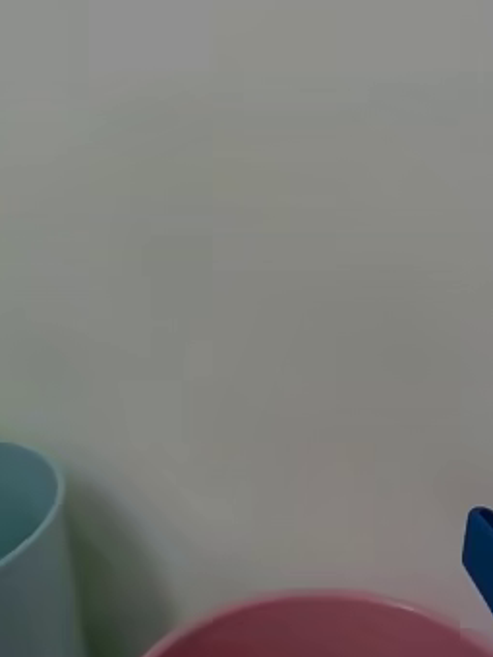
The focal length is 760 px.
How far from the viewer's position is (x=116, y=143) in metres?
0.373

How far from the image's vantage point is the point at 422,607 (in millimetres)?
323

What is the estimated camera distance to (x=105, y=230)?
15.65 inches

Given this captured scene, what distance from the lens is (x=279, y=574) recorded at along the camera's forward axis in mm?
413

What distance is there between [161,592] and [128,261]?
0.734 ft

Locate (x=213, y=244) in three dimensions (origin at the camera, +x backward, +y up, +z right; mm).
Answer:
(-357, 39, -16)

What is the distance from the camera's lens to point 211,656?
12.74 inches

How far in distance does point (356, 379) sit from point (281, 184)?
9.0 cm

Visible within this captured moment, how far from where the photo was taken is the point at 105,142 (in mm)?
377

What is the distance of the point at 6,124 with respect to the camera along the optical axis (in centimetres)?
41.5

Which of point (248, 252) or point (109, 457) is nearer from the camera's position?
point (248, 252)

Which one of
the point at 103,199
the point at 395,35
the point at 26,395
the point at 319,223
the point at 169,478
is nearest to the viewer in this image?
the point at 395,35

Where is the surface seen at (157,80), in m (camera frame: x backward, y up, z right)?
(-0.347, 0.114, -0.041)

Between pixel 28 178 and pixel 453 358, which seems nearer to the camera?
pixel 453 358

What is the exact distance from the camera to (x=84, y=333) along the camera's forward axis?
1.439 ft

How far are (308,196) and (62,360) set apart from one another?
0.210 metres

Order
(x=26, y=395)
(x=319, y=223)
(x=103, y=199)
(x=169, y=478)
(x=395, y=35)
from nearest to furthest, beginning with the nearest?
(x=395, y=35)
(x=319, y=223)
(x=103, y=199)
(x=169, y=478)
(x=26, y=395)

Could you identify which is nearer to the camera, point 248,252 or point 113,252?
point 248,252

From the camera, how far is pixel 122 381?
1.423ft

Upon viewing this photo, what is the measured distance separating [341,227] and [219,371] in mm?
106

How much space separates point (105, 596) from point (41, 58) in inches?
14.10

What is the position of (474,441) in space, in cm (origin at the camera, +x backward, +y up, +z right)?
(-31.0, -4.5, 8.9)

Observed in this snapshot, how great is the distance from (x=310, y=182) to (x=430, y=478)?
13.4 cm
